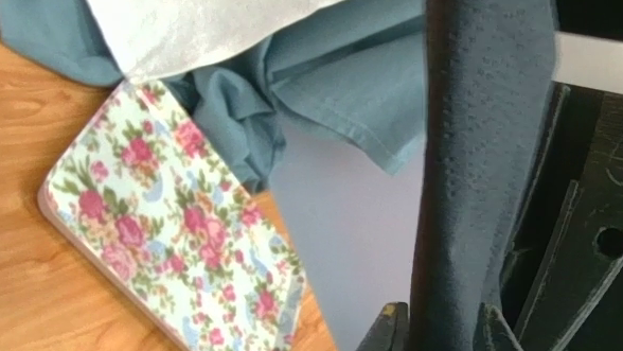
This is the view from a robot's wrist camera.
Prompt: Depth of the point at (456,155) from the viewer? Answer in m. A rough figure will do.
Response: 0.11 m

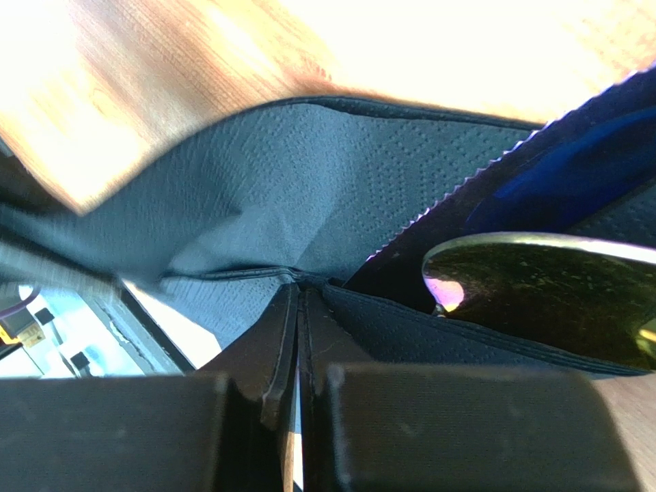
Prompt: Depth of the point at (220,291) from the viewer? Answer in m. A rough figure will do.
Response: 0.17 m

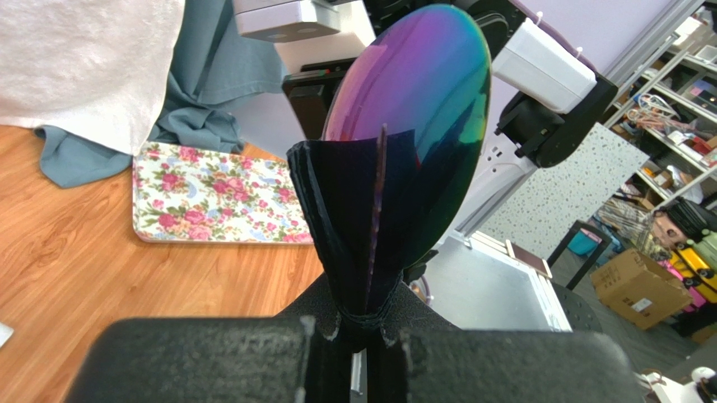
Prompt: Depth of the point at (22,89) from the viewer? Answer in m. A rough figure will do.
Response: 0.48 m

